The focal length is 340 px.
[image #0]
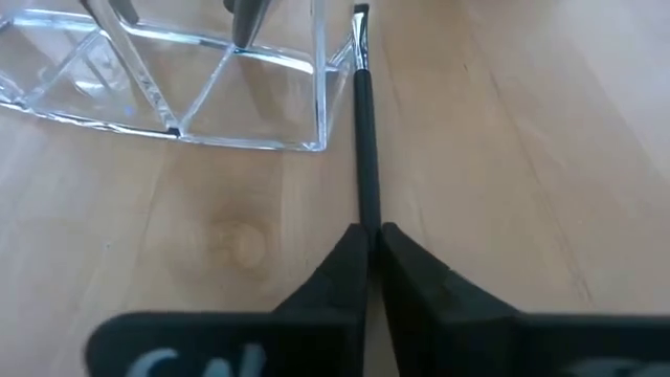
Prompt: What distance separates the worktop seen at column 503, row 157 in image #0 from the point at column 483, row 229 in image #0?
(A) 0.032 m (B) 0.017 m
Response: (A) 0.032 m

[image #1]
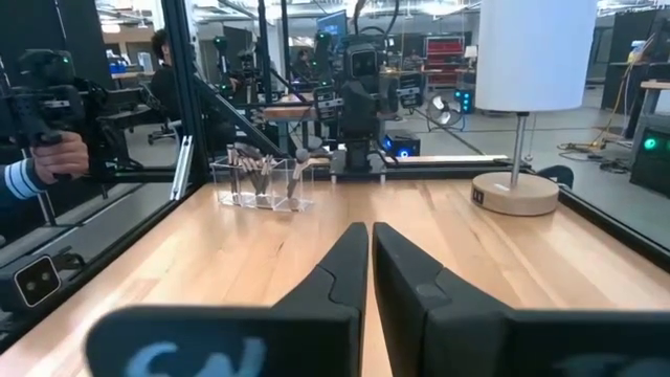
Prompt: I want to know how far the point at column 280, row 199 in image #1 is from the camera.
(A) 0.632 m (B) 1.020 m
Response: (A) 0.632 m

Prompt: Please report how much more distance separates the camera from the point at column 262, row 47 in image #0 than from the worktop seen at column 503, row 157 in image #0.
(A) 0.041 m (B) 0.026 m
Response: (B) 0.026 m

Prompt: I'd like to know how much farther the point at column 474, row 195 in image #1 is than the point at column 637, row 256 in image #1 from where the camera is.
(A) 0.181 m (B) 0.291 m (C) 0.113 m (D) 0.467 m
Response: (A) 0.181 m

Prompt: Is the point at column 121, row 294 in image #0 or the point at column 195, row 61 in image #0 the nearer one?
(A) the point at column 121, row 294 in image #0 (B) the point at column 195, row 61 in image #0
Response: (A) the point at column 121, row 294 in image #0

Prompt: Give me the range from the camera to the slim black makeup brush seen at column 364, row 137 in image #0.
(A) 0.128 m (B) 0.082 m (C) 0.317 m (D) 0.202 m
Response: (A) 0.128 m

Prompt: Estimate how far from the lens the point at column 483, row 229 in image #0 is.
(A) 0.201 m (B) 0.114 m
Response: (B) 0.114 m

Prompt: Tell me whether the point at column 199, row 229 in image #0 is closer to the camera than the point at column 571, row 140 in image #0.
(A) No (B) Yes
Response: (B) Yes

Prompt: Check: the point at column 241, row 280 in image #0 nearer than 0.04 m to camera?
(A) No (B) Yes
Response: (A) No

